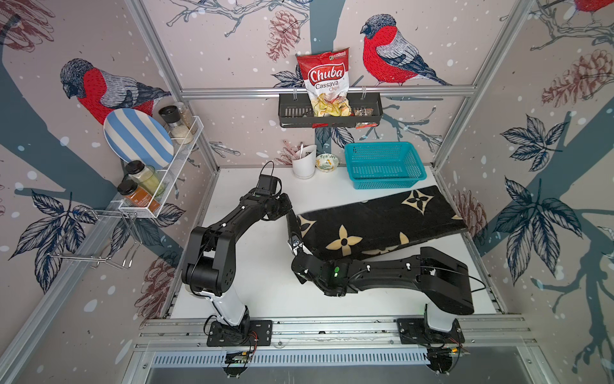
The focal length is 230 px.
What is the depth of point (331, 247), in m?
0.917
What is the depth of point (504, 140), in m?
0.827
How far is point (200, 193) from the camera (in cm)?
115.5
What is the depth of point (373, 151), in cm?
123.2
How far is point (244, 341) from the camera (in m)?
0.723
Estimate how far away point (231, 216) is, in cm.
57.5
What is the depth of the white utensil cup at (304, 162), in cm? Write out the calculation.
Physical size ≈ 16.1 cm
Edge pixels: (303, 178), (305, 146)
Size in pixels = sqrt((305 - 303)^2 + (178 - 146)^2) = 32 px
Depth = focal length * physical size / size in pixels = 230 * 16.1 / 32 = 115.7 cm
